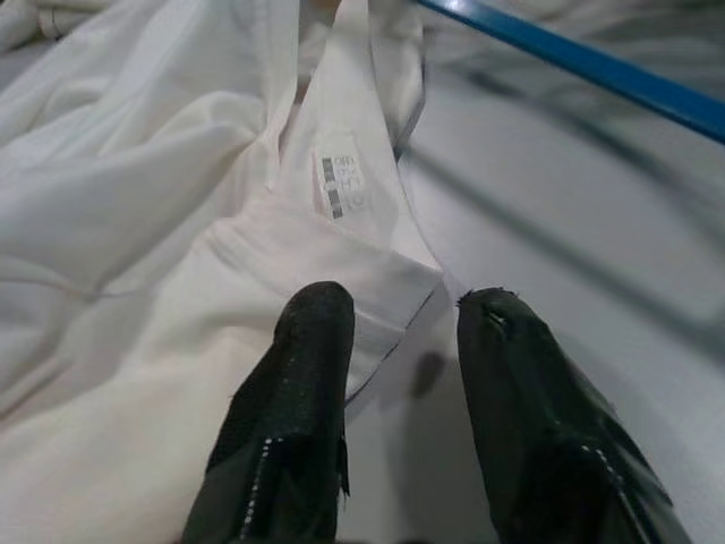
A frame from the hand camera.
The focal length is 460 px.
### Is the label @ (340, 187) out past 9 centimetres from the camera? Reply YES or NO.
YES

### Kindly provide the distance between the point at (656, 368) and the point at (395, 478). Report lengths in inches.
Approx. 2.4 inches

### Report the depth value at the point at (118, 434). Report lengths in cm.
Approx. 10.6 centimetres

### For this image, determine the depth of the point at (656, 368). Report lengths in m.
Approx. 0.098 metres

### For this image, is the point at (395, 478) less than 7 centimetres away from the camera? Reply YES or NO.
NO

